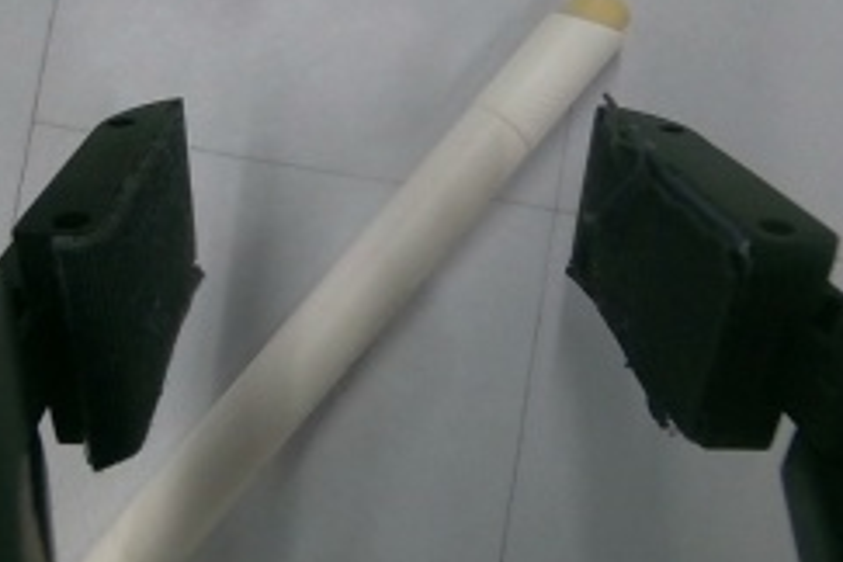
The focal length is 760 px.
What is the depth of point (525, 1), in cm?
13.3
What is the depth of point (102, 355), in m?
0.082
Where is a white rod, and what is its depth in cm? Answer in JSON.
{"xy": [431, 213], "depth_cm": 12.7}
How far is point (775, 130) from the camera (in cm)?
13.3
